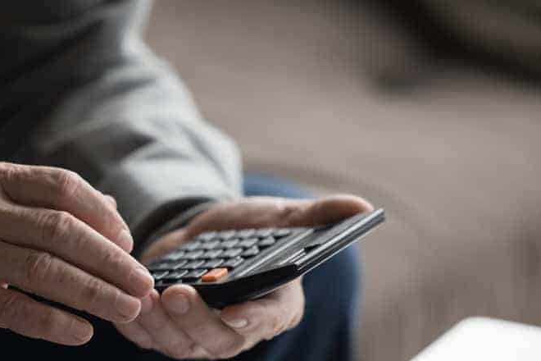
Prompt: What depth would a depth sensor at the camera report for the black calculator at pixel (x=256, y=258) (centimetres)?
Response: 109.4 cm.

